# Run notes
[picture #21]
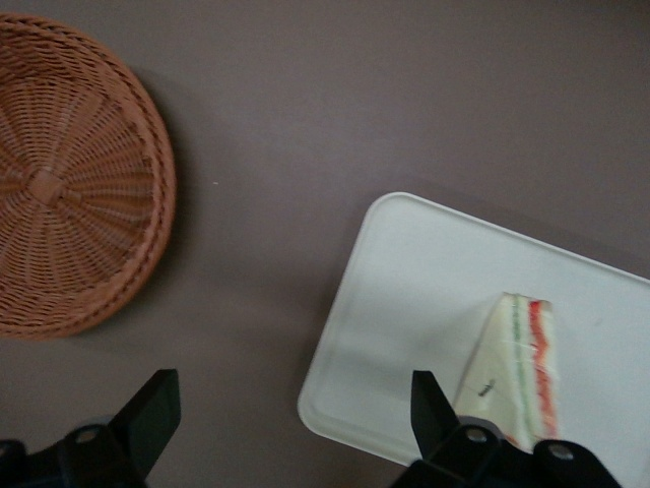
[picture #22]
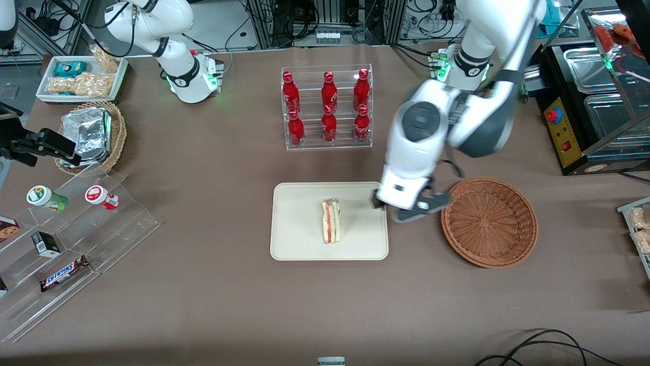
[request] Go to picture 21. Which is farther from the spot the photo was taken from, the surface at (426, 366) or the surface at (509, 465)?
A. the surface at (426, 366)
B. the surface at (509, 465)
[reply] A.
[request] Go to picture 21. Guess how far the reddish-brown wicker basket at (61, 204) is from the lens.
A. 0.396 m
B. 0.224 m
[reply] A.
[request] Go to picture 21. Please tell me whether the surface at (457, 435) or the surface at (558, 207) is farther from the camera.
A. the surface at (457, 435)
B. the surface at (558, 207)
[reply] B.
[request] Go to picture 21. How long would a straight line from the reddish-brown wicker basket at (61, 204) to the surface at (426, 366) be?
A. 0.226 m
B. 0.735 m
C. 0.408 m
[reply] C.
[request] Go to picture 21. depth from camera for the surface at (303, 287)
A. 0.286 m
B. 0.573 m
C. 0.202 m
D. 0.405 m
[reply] D.
